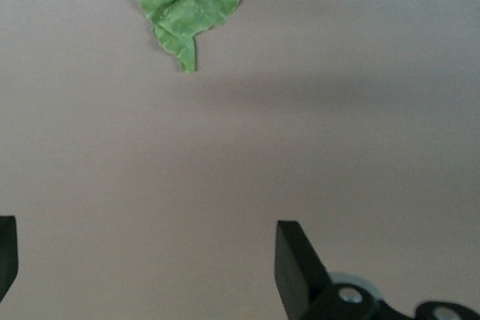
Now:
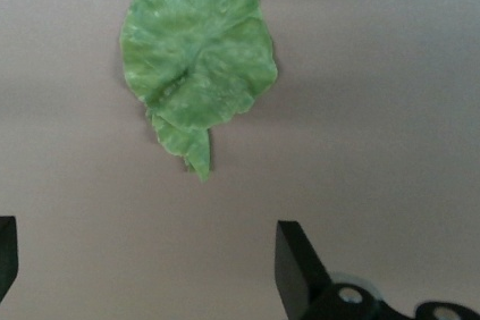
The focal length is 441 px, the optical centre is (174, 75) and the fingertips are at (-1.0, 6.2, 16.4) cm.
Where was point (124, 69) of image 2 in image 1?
out of view
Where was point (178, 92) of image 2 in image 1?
[173, 10]
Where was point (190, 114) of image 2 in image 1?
[181, 24]
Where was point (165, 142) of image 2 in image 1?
[164, 44]
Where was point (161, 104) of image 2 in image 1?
[161, 19]
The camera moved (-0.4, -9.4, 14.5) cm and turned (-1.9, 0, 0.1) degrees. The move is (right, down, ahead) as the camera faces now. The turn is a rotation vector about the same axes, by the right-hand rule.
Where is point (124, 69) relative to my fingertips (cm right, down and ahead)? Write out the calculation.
In image 1: out of view, so can't triangulate
Estimated depth ≈ 30.8 cm
Right of the camera = (x - centre x) * depth / focal length = (124 - 174) * 30.8 / 441 = -3.5 cm
Down from the camera = (y - centre y) * depth / focal length = (69 - 75) * 30.8 / 441 = -0.4 cm
From the fingertips = (right, down, depth) - fingertips = (-3.5, -0.4, 30.8) - (-1.0, 6.2, 16.4) = (-2.5, -6.6, 14.4) cm
If I closed now, would that point be between the fingertips? no
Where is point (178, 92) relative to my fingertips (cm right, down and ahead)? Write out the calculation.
In image 1: (173, 10)
Lens distortion: small
With the camera's turn undone = (173, 10) rotated by (1.9, 0, -0.1) degrees = (173, -5)
Disparity in y = -5 - 92 = -97 px
Pixels from centre = -5 - 75 = -80 px
Depth = (focal length * move down - pixels from centre * move ahead) / disparity = (441 * (-9.4) - (-80) * 14.5) / (-97) = (-4145.4 - (-1160)) / (-97) = -2985.4 / (-97) = 30.8 cm
Right of the camera = (x - centre x) * depth / focal length = (178 - 174) * 30.8 / 441 = 0.3 cm
Down from the camera = (y - centre y) * depth / focal length = (92 - 75) * 30.8 / 441 = 1.2 cm
From the fingertips = (right, down, depth) - fingertips = (0.3, 1.2, 30.8) - (-1.0, 6.2, 16.4) = (1.3, -5.0, 14.4) cm
If I closed now, would that point be between the fingertips? no
